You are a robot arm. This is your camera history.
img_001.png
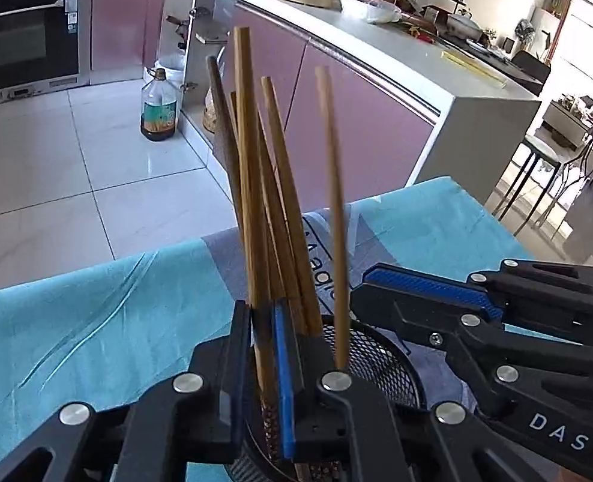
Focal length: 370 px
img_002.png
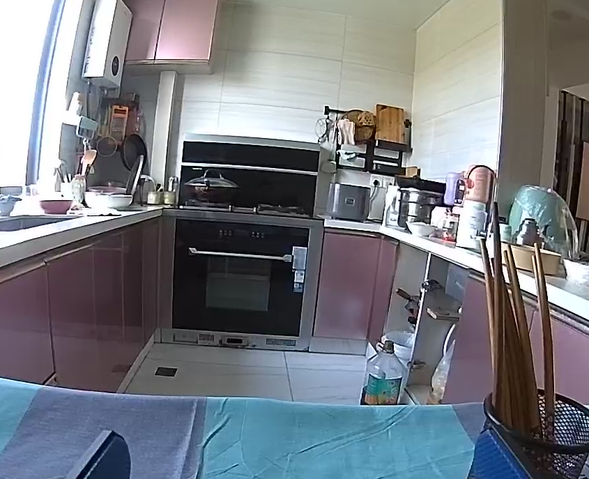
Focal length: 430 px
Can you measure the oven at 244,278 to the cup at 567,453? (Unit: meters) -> 2.24 m
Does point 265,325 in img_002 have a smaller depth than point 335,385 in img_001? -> Nope
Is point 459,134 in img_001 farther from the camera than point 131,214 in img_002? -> Nope
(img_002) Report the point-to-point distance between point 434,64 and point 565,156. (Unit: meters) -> 1.52 m
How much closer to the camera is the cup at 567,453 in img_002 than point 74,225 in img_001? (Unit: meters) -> 0.96 m
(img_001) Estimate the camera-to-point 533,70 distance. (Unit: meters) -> 2.27 m
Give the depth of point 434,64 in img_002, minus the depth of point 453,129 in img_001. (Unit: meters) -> 1.86 m
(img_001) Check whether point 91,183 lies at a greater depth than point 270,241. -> Yep
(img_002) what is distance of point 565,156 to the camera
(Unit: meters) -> 3.04 m
